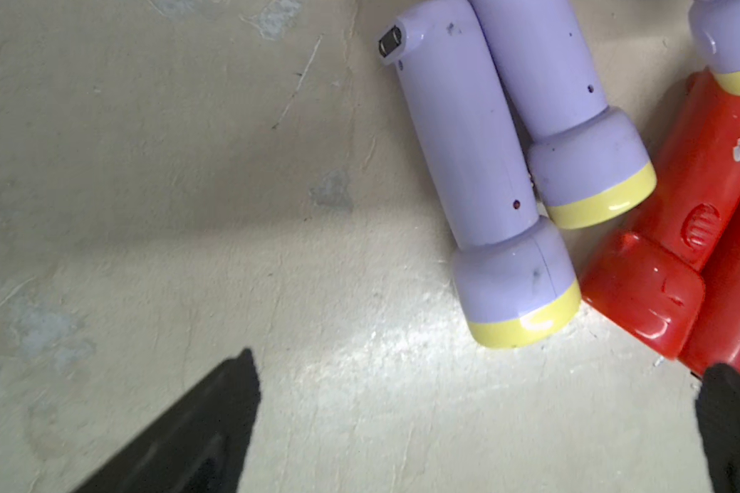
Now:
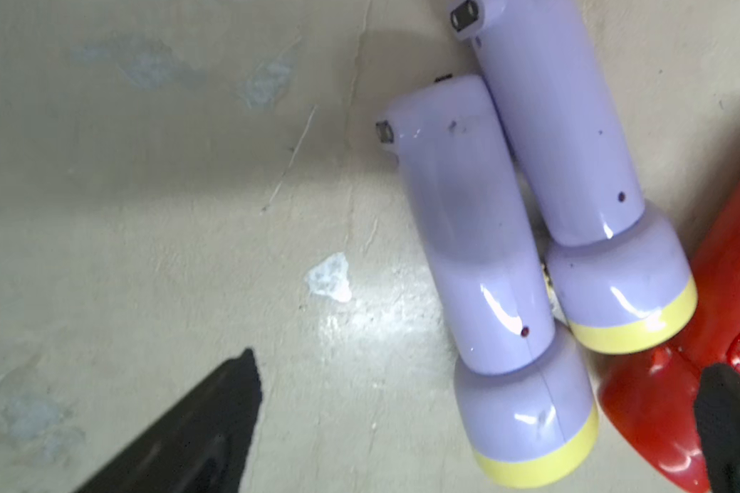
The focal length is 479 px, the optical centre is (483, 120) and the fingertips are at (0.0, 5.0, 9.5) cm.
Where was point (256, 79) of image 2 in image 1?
[269, 12]
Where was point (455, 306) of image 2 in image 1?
[451, 186]
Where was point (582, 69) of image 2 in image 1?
out of view
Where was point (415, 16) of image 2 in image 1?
out of view
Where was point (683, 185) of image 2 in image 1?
[637, 110]
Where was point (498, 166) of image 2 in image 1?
[485, 66]
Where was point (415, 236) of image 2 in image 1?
[411, 146]
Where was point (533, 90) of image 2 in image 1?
[513, 2]
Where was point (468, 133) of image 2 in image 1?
[462, 35]
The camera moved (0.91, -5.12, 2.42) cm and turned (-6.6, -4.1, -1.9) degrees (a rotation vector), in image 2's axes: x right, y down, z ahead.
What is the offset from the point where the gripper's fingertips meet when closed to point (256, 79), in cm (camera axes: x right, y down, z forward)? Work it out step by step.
In image 1: (269, 12)
Lens distortion: small
Corrected for the turn = (269, 12) rotated by (6.6, 4.1, 1.9) degrees = (307, -50)
Shift in y = -50 − 79 = -129 px
Pixels from centre = -50 − 120 = -170 px
Depth = (focal length × move down − pixels from centre × move ahead) / shift = (479 × (-5.12) − (-170) × 2.42) / (-129) = (-2452.48 − (-411.4)) / (-129) = -2041.08 / (-129) = 15.8 cm
Right of the camera = (x − centre x) × depth / focal length = (256 − 483) × 15.8 / 479 = -7.5 cm
Down from the camera = (y − centre y) × depth / focal length = (79 − 120) × 15.8 / 479 = -1.4 cm
From the fingertips = (right, down, depth) − fingertips = (-7.5, -1.4, 15.8) − (0.0, 5.0, 9.5) = (-7.5, -6.4, 6.3) cm
Between the fingers? no
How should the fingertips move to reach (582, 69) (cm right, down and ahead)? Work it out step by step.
In image 1: out of view, so can't triangulate
Estimated depth ≈ 14.6 cm
Right of the camera = (x − centre x) × depth / focal length = (582 − 483) × 14.6 / 479 = 3.0 cm
Down from the camera = (y − centre y) × depth / focal length = (69 − 120) × 14.6 / 479 = -1.6 cm
From the fingertips = (right, down, depth) − fingertips = (3.0, -1.6, 14.6) − (0.0, 5.0, 9.5) = (3.0, -6.6, 5.1) cm
Between the fingers? no
